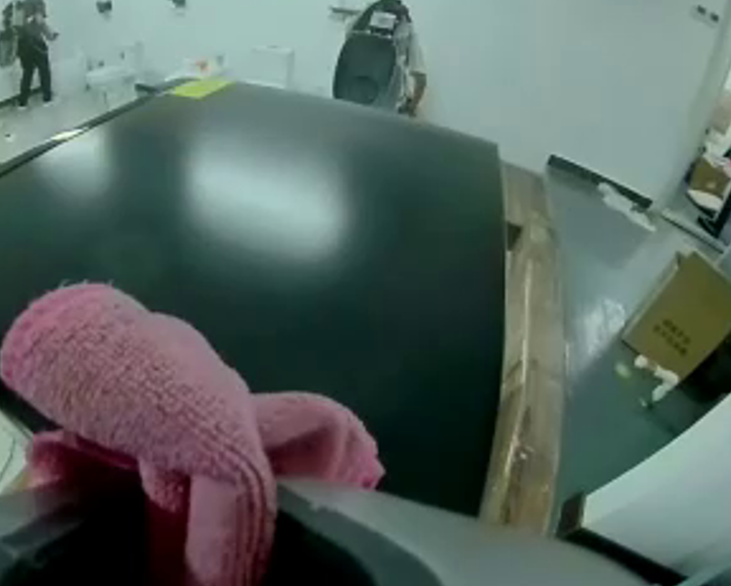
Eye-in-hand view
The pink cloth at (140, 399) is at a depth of 0.2 feet.
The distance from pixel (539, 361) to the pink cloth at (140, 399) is 5.7 feet.
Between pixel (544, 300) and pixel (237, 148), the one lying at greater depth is pixel (544, 300).
